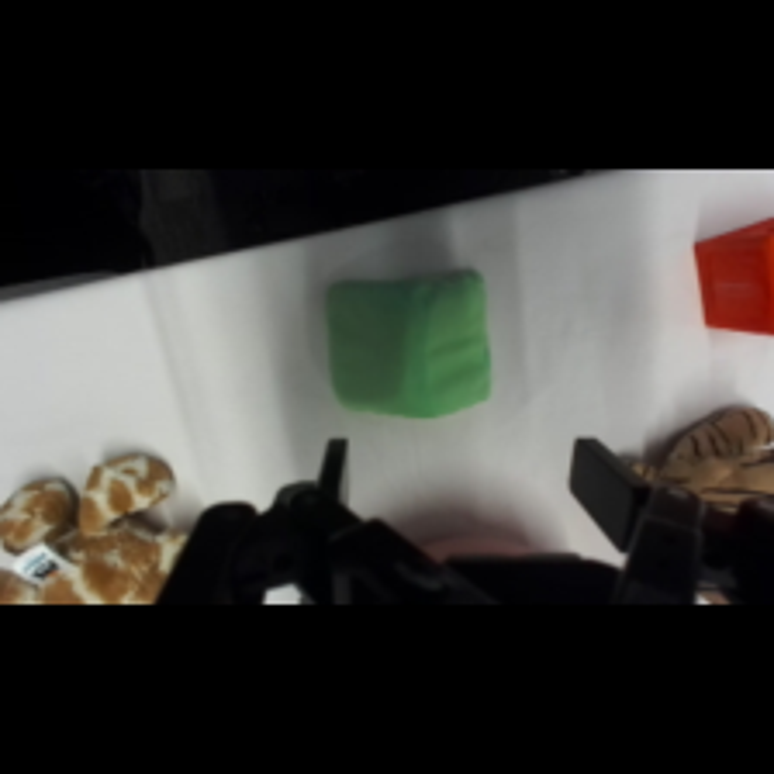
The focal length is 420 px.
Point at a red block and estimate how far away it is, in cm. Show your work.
Position in the image: (734, 271)
Opposite edges: (735, 233), (735, 329)
Apparent size = 329 - 233 = 96 px
Physical size: about 5.6 cm
Depth = focal length * physical size / apparent size = 420 * 5.6 / 96 = 24.5 cm
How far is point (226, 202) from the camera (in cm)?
101.2
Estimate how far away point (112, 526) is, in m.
0.251
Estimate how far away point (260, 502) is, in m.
0.285
